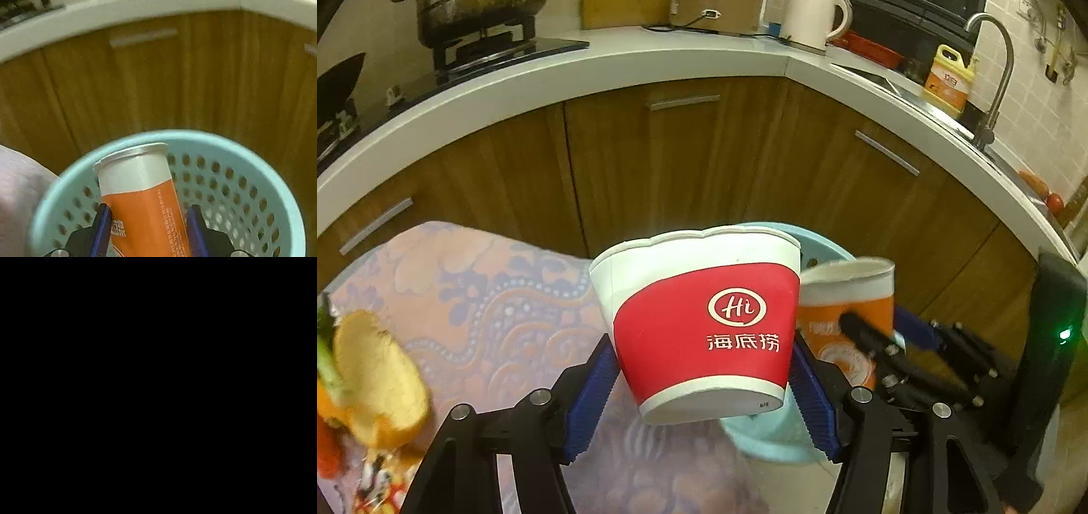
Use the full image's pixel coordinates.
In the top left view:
Query: Along the viewing direction, how far away is the wooden cabinets at (190, 79) (cm)?
Result: 56.1 cm
Query: Is the spot at (161, 4) less than 60 cm out from the lens? True or false?
Result: true
Query: Distance of the spot at (169, 26) from the lens (cm)?
Result: 46.9 cm
